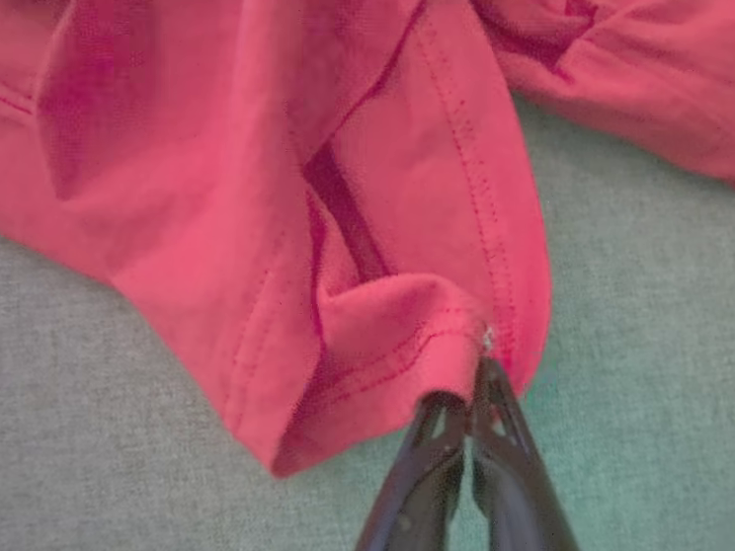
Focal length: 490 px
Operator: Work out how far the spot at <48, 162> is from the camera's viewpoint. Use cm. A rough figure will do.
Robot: 16 cm
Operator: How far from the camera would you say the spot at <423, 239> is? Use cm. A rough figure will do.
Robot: 14 cm
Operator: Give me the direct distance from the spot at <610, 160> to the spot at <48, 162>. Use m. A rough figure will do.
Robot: 0.17 m
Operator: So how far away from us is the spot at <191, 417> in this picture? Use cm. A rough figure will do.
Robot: 15 cm
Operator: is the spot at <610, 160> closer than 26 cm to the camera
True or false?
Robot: True
